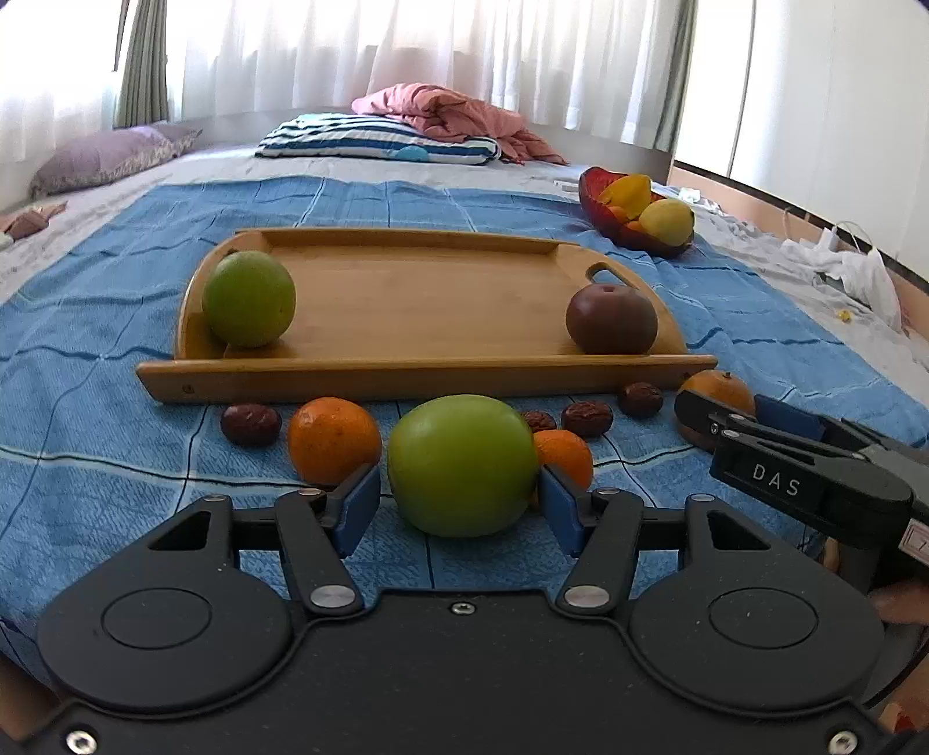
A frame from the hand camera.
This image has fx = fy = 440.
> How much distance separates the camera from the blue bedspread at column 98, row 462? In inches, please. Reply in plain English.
Along the camera's viewing axis, the blue bedspread at column 98, row 462 is 6.0 in out.
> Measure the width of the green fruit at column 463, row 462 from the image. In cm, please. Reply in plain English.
The green fruit at column 463, row 462 has a width of 5.1 cm.
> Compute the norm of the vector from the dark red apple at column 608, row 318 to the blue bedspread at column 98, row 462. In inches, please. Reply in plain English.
The direct distance between the dark red apple at column 608, row 318 and the blue bedspread at column 98, row 462 works out to 12.2 in.
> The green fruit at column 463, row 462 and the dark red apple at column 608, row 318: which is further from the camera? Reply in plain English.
Depth comparison of the green fruit at column 463, row 462 and the dark red apple at column 608, row 318: the farther is the dark red apple.
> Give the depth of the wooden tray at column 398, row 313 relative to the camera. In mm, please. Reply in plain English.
The camera sees the wooden tray at column 398, row 313 at a depth of 313 mm.
